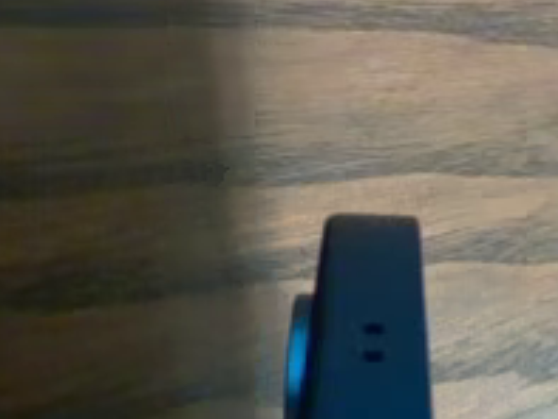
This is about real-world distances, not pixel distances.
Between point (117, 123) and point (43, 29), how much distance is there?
1.1 centimetres

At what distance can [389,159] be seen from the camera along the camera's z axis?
11.4cm

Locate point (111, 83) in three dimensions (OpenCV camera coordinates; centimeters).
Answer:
(-1.6, -1.2, 8.9)

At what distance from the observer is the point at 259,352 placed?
107 millimetres

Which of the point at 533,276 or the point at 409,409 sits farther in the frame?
the point at 533,276

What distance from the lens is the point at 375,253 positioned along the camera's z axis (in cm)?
8.5

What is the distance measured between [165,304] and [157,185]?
1.3cm

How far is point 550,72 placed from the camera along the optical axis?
12.9cm

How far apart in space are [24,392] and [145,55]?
34 millimetres

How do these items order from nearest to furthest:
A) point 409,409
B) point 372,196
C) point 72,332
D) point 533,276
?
point 409,409 < point 72,332 < point 372,196 < point 533,276

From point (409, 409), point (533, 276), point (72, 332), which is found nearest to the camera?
point (409, 409)

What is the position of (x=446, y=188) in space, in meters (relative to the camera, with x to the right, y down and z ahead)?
(0.022, -0.003, 0.121)

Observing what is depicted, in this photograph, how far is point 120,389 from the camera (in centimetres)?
9.7

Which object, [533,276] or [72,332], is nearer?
[72,332]

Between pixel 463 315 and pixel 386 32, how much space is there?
43mm

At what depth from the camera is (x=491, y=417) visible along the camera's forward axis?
13.8 centimetres

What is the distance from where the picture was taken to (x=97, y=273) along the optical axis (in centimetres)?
9.2

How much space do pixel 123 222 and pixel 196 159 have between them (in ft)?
0.03

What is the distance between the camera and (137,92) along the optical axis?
0.299 ft

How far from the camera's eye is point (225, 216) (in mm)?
100

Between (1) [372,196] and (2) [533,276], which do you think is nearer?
(1) [372,196]

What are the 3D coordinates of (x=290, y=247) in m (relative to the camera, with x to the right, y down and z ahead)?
(0.001, 0.005, 0.107)
